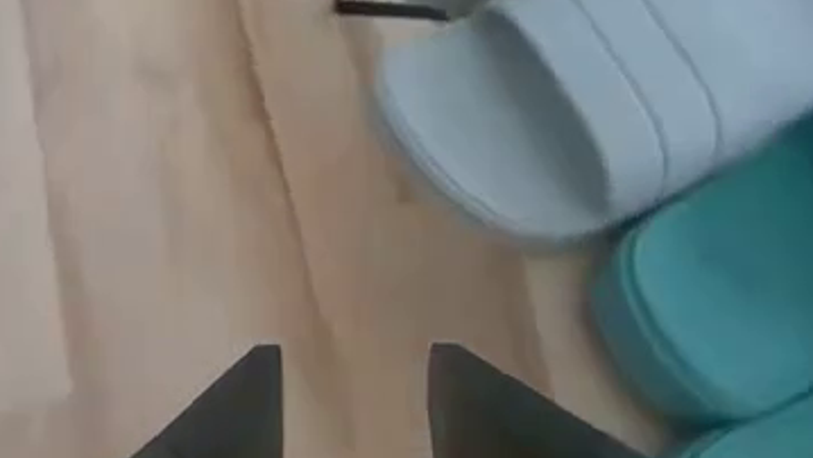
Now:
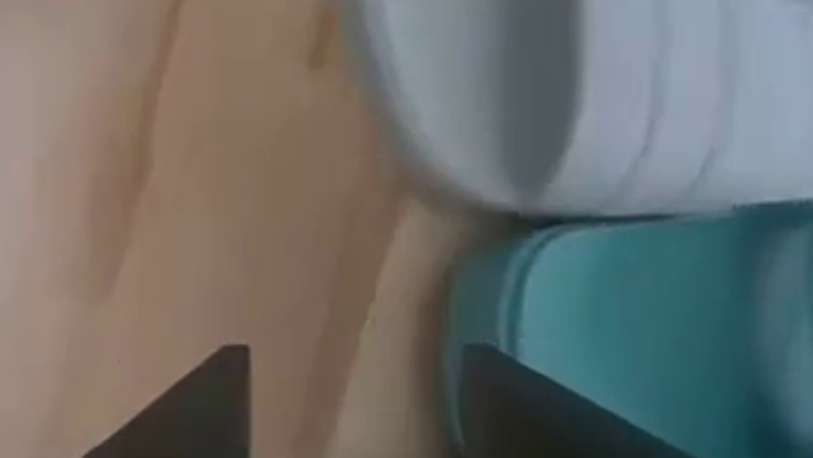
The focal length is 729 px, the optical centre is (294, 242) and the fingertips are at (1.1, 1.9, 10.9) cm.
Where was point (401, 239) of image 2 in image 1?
[535, 286]
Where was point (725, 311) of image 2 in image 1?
out of view
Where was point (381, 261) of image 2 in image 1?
[532, 312]
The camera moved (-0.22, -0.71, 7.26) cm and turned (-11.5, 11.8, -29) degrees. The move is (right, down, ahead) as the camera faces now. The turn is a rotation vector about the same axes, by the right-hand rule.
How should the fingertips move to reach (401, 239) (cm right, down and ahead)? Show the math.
Match in image 1: (535, 286)
Lens distortion: small
Corrected for the turn = (535, 286) rotated by (11.5, -11.8, 29) degrees = (369, 216)
Disparity in x = 369 - 401 = -32 px
Pixels from centre = 369 - 294 = 75 px
Depth = (focal length × move right - pixels from centre × move ahead) / disparity = (729 × (-0.22) - 75 × 7.26) / (-32) = (-160.38 - 544.5) / (-32) = -704.88 / (-32) = 22.0 cm
Right of the camera = (x - centre x) × depth / focal length = (401 - 294) × 22.0 / 729 = 3.2 cm
Down from the camera = (y - centre y) × depth / focal length = (239 - 242) × 22.0 / 729 = -0.1 cm
From the fingertips = (right, down, depth) - fingertips = (3.2, -0.1, 22.0) - (1.1, 1.9, 10.9) = (2.1, -2.0, 11.1) cm
Between the fingers? no
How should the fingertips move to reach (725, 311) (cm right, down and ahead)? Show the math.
Match in image 1: out of view, so can't triangulate
Depth ≈ 23.8 cm
Right of the camera = (x - centre x) × depth / focal length = (725 - 294) × 23.8 / 729 = 14.1 cm
Down from the camera = (y - centre y) × depth / focal length = (311 - 242) × 23.8 / 729 = 2.3 cm
From the fingertips = (right, down, depth) - fingertips = (14.1, 2.3, 23.8) - (1.1, 1.9, 10.9) = (13.0, 0.4, 12.9) cm
Between the fingers? no
